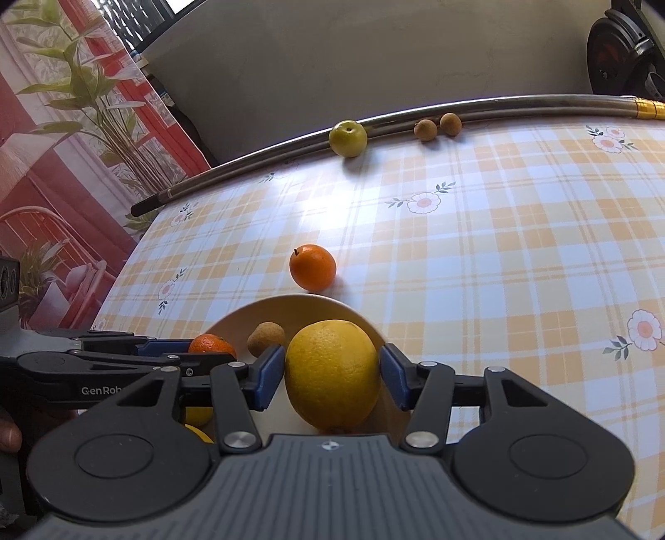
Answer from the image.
Quick one: depth of the surface at x=240, y=393?

Roughly 77 mm.

Of the surface at x=218, y=125 and the surface at x=126, y=349, which one is farther from the camera?

The surface at x=218, y=125.

How far away does the surface at x=485, y=237 sit from the point where this was shot?

Roughly 219 mm.

Camera-to-surface at x=442, y=376 range?

Roughly 87 mm.

